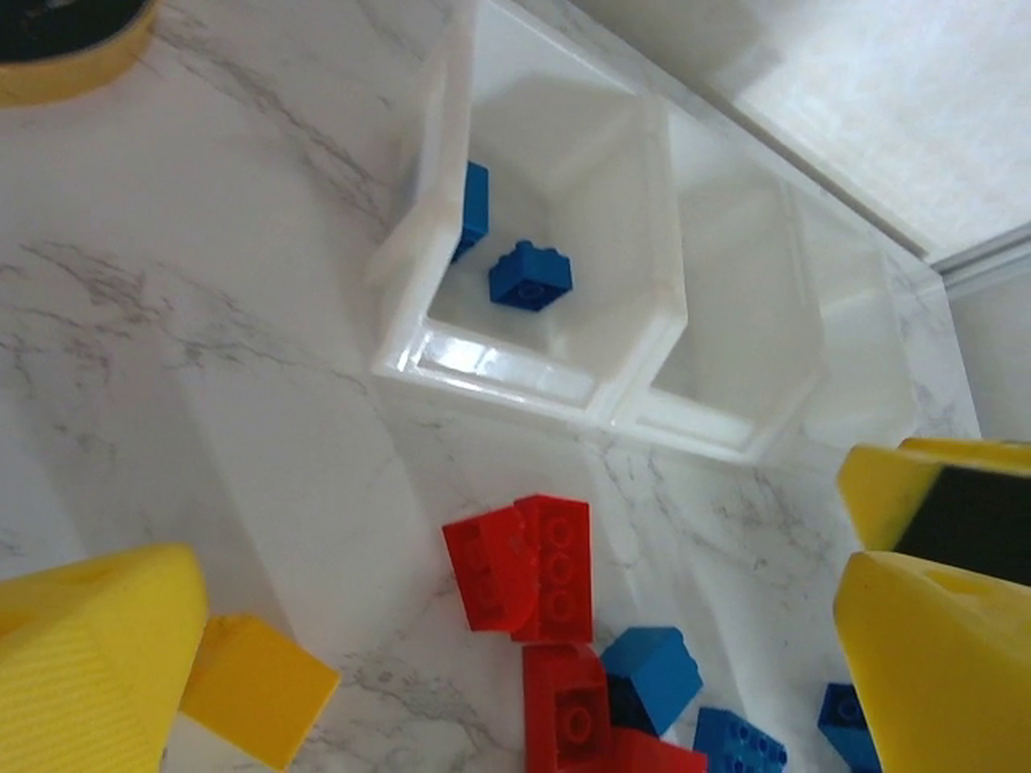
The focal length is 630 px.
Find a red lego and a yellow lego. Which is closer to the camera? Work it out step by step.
Red lego: pixel (564, 675), depth ≈ 26.6 cm
Yellow lego: pixel (260, 691), depth ≈ 19.3 cm
Compare the depths: 19.3 < 26.6
Closer: yellow lego
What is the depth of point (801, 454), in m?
0.391
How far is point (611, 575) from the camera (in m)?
0.327
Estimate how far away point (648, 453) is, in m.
0.371
